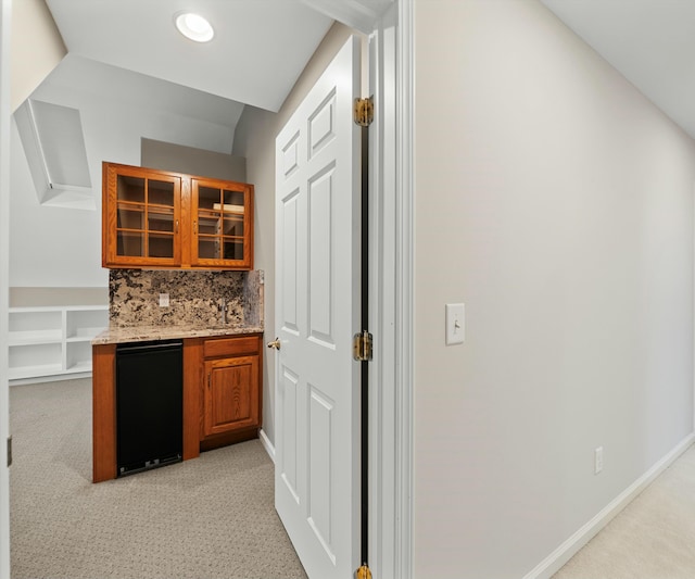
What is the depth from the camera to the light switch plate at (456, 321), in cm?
112.0
